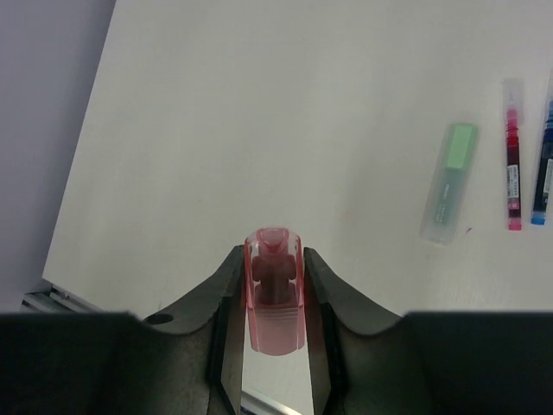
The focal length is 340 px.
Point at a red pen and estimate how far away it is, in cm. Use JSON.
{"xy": [511, 86], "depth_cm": 31.6}
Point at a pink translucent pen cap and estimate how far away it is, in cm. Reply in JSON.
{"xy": [273, 248], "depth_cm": 12.1}
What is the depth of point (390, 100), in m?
0.364
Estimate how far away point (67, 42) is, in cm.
58.6
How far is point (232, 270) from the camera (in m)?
0.112
